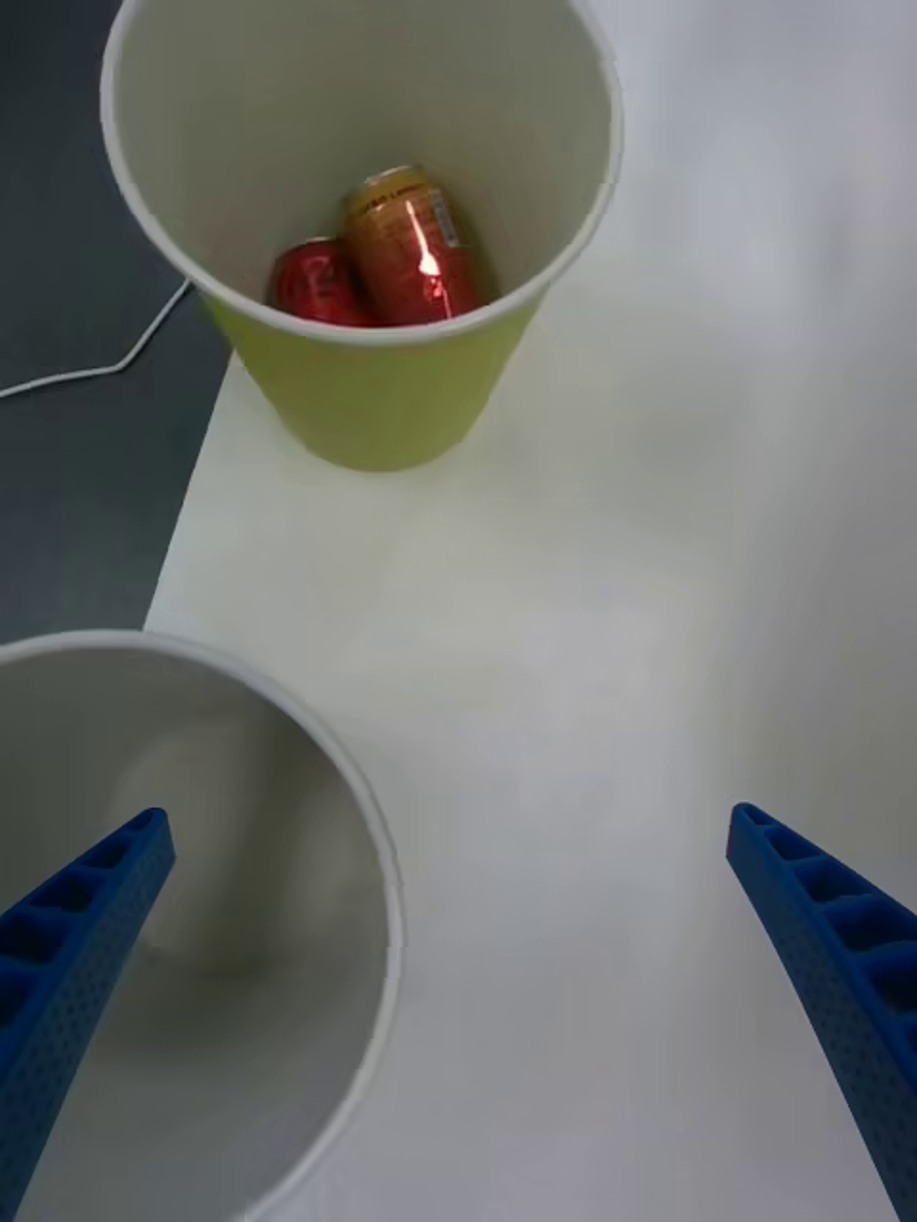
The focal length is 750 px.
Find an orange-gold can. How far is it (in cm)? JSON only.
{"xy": [407, 251], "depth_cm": 42.3}
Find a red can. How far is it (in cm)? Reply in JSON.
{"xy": [316, 285], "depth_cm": 44.1}
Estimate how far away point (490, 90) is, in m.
0.37
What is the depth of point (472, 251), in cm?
46.3
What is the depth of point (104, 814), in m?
0.44
